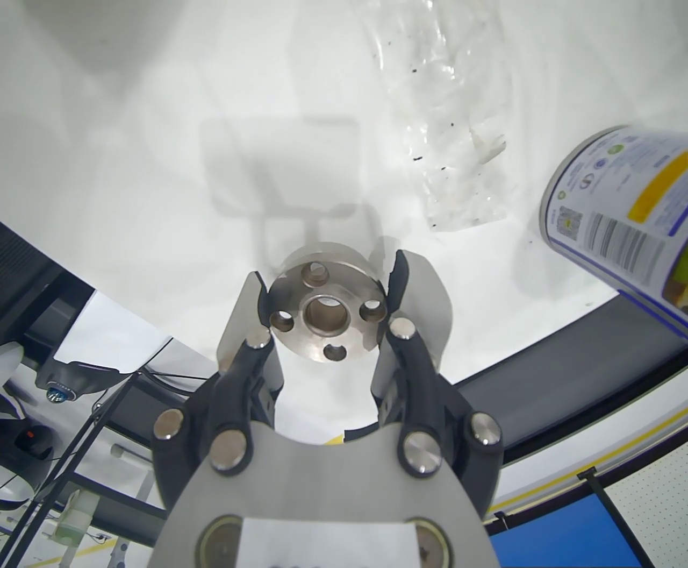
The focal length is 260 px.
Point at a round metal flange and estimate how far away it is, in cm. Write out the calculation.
Position in the image: (312, 318)
Endpoints: (270, 303), (385, 301)
Span in the image = √((385 - 270)² + (303 - 301)²) = 115 px
Actual span ≈ 5.1 cm
Depth = focal length · actual span / span in the image = 260 · 5.1 / 115 = 11.5 cm
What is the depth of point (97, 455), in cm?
122.5
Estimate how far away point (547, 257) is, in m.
0.13
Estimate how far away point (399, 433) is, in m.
0.06
